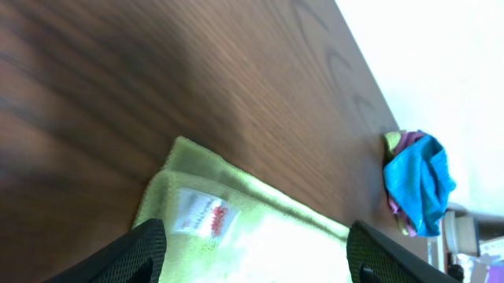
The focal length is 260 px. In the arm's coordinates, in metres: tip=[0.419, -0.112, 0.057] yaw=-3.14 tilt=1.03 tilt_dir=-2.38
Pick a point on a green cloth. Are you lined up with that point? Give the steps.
Green cloth: at (282, 244)
Where the gripper would land if lowered straight down: (154, 217)
Offset right in the picture ≈ 0.119 m
Offset up in the picture ≈ -0.031 m
Picture right, in the arm's axes = (cos(yaw), sin(yaw)) = (cos(-3.14), sin(-3.14)) = (-1.000, -0.002)
Picture up, in the arm's axes = (-sin(yaw), cos(yaw)) = (0.002, -1.000)
Move = offset right × picture right + offset up × picture up = 0.119 × (-1.000, -0.002) + (-0.031) × (0.002, -1.000) = (-0.119, 0.031) m
Target = tip + move = (0.419, -0.112) + (-0.119, 0.031) = (0.300, -0.081) m
Length of the move = √((-0.119)² + 0.031²) = 0.123 m
Lined up (within 0.02 m)? 0.123 ≥ 0.02, so no
